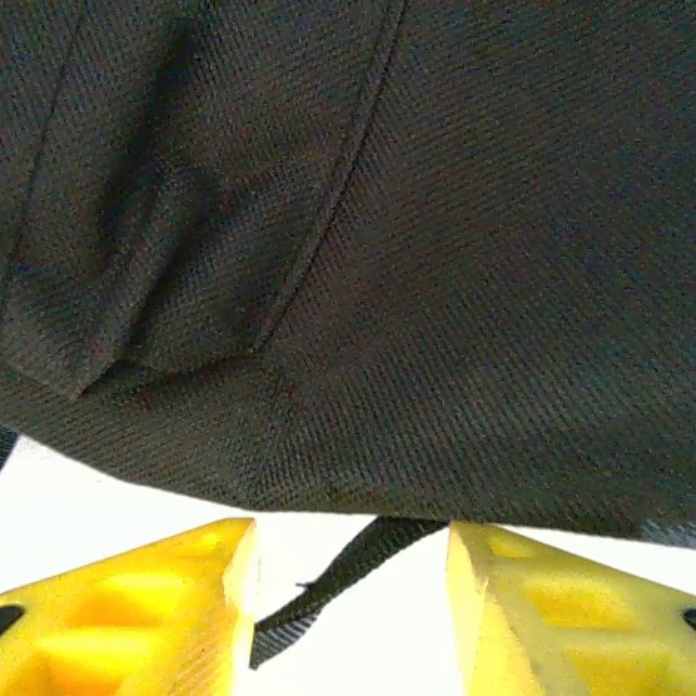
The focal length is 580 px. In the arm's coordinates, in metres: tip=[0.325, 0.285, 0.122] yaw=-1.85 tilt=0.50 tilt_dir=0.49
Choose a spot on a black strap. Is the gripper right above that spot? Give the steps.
Black strap: at (386, 536)
Spot straight below the gripper: (376, 521)
Error right in the image ≈ 0.003 m
Error up in the image ≈ -0.002 m
Image right, in the arm's axes = (cos(yaw), sin(yaw)) = (cos(-1.85), sin(-1.85)) = (-0.276, -0.961)
Image up, in the arm's axes = (-sin(yaw), cos(yaw)) = (0.961, -0.276)
Move = error right × image right + error up × image up = 0.003 × (-0.276, -0.961) + (-0.002) × (0.961, -0.276) = (-0.003, -0.002) m
Target = tip + move = (0.325, 0.285) + (-0.003, -0.002) = (0.322, 0.283) m
Length of the move = √((-0.003)² + (-0.002)²) = 0.004 m
Lined up (within 0.02 m)? 0.004 < 0.02, so yes
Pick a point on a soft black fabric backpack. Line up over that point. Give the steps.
Soft black fabric backpack: at (423, 251)
Spot straight below the gripper: (376, 521)
Error right in the image ≈ 0.005 m
Error up in the image ≈ 0.048 m
Image right, in the arm's axes = (cos(yaw), sin(yaw)) = (cos(-1.85), sin(-1.85)) = (-0.276, -0.961)
Image up, in the arm's axes = (-sin(yaw), cos(yaw)) = (0.961, -0.276)
Move = error right × image right + error up × image up = 0.005 × (-0.276, -0.961) + 0.048 × (0.961, -0.276) = (0.045, -0.018) m
Target = tip + move = (0.325, 0.285) + (0.045, -0.018) = (0.370, 0.267) m
Length of the move = √(0.045² + (-0.018)²) = 0.048 m
Lined up already (within 0.02 m)? 0.048 ≥ 0.02, so no
